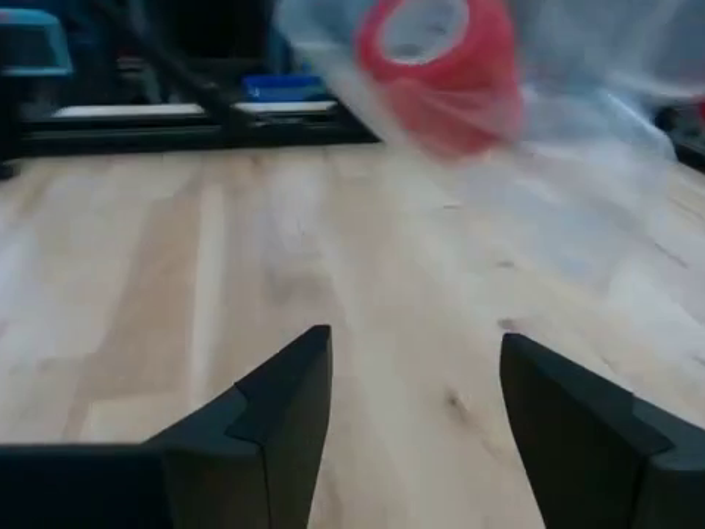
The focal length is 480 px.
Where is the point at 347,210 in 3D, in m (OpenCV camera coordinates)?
(-0.004, -0.045, 0.401)

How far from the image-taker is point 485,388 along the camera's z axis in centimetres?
24.1

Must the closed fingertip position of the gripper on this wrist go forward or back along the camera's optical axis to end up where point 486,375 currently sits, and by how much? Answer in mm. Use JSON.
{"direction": "forward", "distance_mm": 140}

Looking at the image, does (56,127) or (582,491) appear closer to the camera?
(582,491)

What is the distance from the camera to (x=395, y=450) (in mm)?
209

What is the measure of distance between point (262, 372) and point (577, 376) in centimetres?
5.4

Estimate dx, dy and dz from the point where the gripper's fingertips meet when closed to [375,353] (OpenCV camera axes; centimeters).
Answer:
(-0.3, 3.0, 15.2)

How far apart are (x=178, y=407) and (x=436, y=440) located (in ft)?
0.401

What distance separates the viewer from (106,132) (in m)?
0.490

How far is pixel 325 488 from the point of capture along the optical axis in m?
0.194

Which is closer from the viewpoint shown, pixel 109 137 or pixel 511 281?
pixel 511 281

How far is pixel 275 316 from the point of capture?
0.285 meters

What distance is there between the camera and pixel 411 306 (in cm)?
29.6

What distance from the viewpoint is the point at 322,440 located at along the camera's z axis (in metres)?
0.094

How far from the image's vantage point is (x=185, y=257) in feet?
1.104

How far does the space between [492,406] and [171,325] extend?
183mm

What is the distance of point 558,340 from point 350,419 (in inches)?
5.34

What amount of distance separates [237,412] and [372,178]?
41.0cm

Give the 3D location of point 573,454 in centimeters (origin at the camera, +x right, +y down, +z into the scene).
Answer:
(3.5, 3.0, 7.2)

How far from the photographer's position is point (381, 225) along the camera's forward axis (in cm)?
38.3

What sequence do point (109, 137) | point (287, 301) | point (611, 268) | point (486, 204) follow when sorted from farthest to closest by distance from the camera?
point (109, 137) → point (486, 204) → point (611, 268) → point (287, 301)

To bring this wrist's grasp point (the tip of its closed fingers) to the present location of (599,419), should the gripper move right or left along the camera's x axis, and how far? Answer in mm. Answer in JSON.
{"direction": "right", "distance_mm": 19}

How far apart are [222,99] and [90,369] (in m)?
0.339

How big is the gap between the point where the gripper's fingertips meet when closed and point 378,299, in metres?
0.193

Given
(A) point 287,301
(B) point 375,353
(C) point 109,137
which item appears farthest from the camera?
(C) point 109,137

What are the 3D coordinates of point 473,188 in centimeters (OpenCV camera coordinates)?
(11.6, -7.2, 44.7)

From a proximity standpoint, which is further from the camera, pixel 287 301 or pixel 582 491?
pixel 287 301
